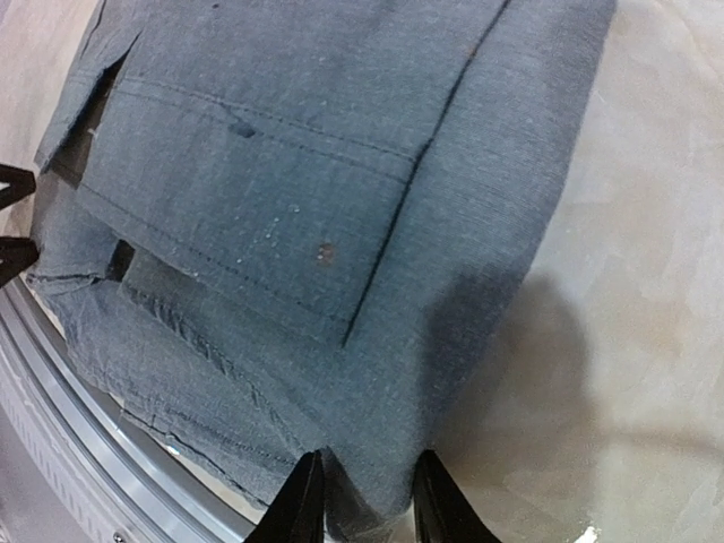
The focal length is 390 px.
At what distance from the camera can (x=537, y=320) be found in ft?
0.274

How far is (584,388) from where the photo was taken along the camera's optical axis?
79 millimetres

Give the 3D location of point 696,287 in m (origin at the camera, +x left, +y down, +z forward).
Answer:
(-0.080, 0.004, 0.069)

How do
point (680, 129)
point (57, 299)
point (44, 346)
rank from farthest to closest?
point (44, 346), point (57, 299), point (680, 129)

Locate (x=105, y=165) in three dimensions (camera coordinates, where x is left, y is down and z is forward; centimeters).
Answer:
(9.2, -3.7, 11.2)

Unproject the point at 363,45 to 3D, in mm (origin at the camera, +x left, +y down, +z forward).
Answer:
(0, -59, 90)

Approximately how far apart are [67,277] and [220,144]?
0.345 ft

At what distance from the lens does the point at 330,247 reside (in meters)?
0.093

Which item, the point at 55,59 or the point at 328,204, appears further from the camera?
the point at 55,59

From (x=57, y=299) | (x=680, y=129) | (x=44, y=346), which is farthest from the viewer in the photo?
(x=44, y=346)

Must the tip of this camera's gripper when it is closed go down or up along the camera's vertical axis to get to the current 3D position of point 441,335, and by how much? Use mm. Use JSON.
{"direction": "up", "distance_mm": 38}

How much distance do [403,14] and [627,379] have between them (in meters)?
0.108

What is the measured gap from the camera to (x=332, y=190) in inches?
3.67

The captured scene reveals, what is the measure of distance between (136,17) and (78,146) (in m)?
0.064

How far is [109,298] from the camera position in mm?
125

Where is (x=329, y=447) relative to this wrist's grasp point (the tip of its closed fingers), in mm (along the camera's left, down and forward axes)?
(10, -6, 0)

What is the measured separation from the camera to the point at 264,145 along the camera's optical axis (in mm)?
98

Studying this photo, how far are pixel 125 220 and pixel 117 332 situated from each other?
4.7 cm

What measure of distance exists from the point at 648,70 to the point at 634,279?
0.179ft

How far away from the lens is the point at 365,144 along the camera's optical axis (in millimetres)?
92

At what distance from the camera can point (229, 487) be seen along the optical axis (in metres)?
0.115

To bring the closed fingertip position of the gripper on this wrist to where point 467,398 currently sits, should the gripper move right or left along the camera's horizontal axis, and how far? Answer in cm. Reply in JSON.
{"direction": "right", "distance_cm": 2.4}

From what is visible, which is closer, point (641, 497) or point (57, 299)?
point (641, 497)

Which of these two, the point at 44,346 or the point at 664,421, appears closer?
the point at 664,421

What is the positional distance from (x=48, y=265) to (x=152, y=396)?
0.316ft

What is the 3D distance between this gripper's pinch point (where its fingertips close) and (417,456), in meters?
0.017

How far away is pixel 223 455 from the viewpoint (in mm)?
111
